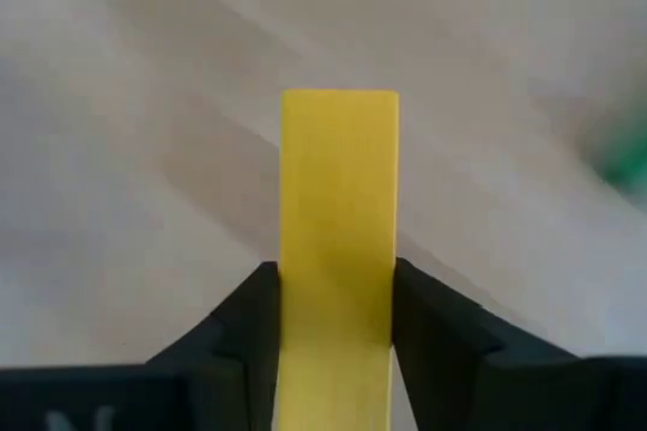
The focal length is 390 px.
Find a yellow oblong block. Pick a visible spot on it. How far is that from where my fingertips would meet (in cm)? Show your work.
Where the fingertips would meet: at (334, 279), depth: about 10.9 cm
Yellow oblong block: at (339, 121), depth: about 9.3 cm
Forward = object depth - fingertip depth = 9.3 - 10.9 = -1.6 cm
Right of the fingertips: about 0.0 cm
Down from the fingertips: about -4.1 cm
Total distance = sqrt(forward^2 + right^2 + down^2) = sqrt((-1.6)^2 + 0.0^2 + (-4.1)^2) = 4.4 cm
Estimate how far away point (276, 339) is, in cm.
9.2
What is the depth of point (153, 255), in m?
0.203
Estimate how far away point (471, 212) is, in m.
0.170
